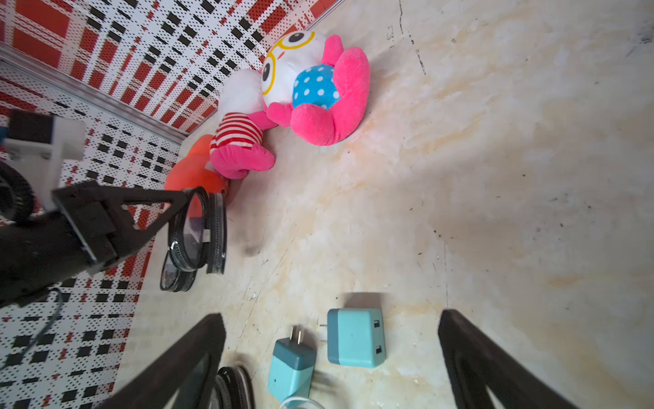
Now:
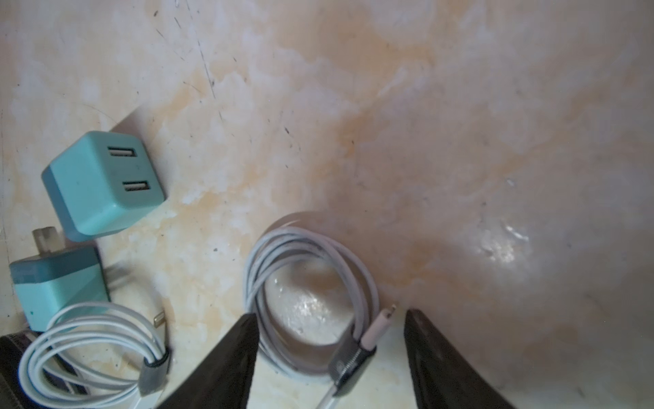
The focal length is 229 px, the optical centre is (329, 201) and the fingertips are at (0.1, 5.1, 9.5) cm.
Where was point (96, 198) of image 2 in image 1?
[360, 351]
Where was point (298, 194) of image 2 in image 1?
out of view
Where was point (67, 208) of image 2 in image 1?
[338, 344]
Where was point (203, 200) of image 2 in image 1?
[415, 380]
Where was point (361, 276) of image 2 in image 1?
out of view
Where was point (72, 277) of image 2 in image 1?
[305, 371]
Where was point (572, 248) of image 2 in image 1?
out of view
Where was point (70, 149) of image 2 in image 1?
[354, 311]
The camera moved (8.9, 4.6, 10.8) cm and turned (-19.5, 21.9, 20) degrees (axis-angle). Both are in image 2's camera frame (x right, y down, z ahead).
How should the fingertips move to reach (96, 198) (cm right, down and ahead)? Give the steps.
In image 1: (360, 351)
Lens distortion: small
With the camera's turn undone = (360, 351) rotated by (19.5, -21.9, -20) degrees = (304, 255)
Disparity in x = 304 - 96 = 208 px
Pixels from centre = 304 - 329 = -25 px
Depth = (focal length * move right - pixels from centre * move ahead) / disparity = (229 * 8.9 - (-25) * 10.8) / 208 = (2038.1 - (-270)) / 208 = 2308.1 / 208 = 11.1 cm
Right of the camera = (x - centre x) * depth / focal length = (96 - 329) * 11.1 / 229 = -11.3 cm
Down from the camera = (y - centre y) * depth / focal length = (198 - 201) * 11.1 / 229 = -0.1 cm
Offset = (right, down, depth) - fingertips = (-11.3, -0.1, 11.1) - (0.1, 5.1, 9.5) = (-11.4, -5.2, 1.6) cm
Between the fingers? no
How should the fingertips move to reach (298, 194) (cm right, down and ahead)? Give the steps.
In image 1: out of view, so can't triangulate
Depth by eye ≈ 11.0 cm
Right of the camera = (x - centre x) * depth / focal length = (298 - 329) * 11.0 / 229 = -1.5 cm
Down from the camera = (y - centre y) * depth / focal length = (194 - 201) * 11.0 / 229 = -0.3 cm
Offset = (right, down, depth) - fingertips = (-1.5, -0.3, 11.0) - (0.1, 5.1, 9.5) = (-1.6, -5.4, 1.5) cm
Between the fingers? no
